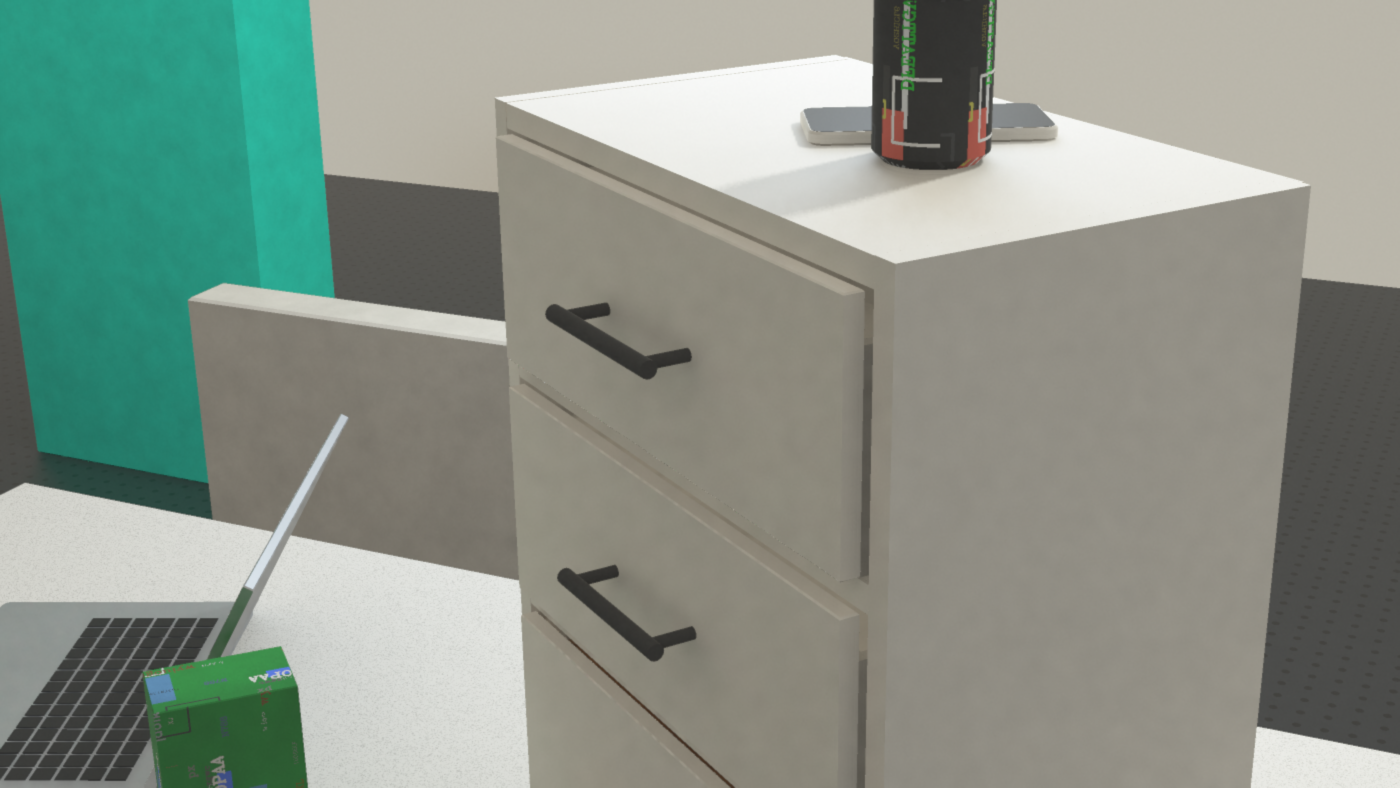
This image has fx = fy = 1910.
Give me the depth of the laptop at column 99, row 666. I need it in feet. About 5.2ft.
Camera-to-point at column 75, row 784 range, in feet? About 4.7ft.
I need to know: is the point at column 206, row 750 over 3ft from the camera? Yes.
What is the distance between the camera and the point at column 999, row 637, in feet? About 3.2ft.
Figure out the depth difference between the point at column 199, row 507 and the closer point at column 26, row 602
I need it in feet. About 7.6ft.
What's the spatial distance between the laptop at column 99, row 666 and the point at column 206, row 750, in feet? About 1.2ft.
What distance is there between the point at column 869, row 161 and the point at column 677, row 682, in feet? About 1.1ft.
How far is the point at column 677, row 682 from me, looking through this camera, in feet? About 3.7ft.
